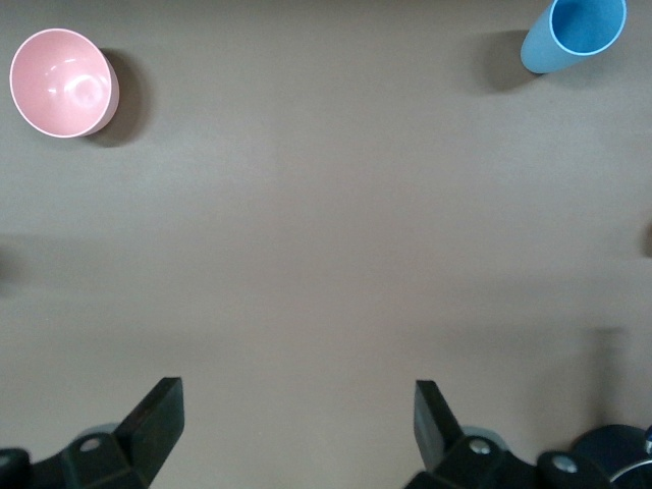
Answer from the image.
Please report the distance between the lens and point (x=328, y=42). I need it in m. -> 0.529
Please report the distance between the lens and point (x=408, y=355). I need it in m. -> 0.579
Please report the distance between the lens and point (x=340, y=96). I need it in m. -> 0.537
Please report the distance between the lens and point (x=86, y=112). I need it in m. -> 0.552
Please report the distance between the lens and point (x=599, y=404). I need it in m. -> 0.573
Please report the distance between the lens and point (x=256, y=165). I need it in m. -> 0.556
